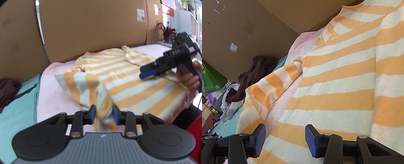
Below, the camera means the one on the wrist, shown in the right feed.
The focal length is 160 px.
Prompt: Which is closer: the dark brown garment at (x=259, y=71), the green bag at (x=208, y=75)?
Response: The dark brown garment is in front.

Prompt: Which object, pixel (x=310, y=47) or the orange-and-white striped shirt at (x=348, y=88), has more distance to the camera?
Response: I'd go with pixel (x=310, y=47).

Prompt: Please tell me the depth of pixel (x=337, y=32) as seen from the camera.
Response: Pixel (x=337, y=32) sits about 12.7 in away.

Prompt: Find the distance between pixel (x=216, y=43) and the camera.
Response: Around 31.1 in.

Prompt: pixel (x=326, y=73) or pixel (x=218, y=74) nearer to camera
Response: Pixel (x=326, y=73), it seems.

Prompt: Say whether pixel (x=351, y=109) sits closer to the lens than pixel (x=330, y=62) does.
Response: Yes

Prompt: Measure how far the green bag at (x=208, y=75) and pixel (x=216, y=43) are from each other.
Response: Just about 19.4 in.

